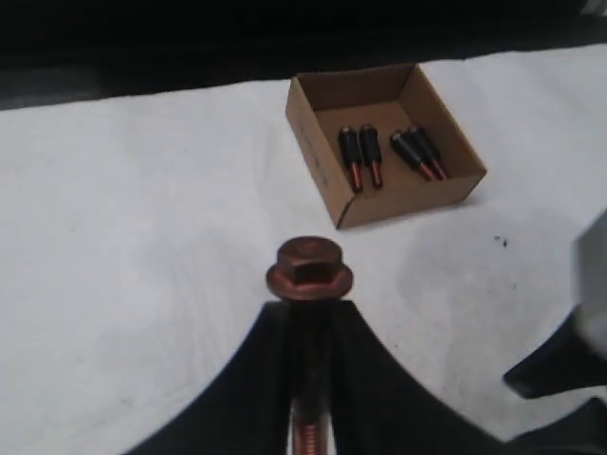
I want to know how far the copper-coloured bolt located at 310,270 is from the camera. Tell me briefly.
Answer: Looks like 4.0 inches.
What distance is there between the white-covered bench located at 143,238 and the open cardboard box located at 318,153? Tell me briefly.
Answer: 6.6 inches
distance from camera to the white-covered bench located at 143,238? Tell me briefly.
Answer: Approximately 15.1 inches.
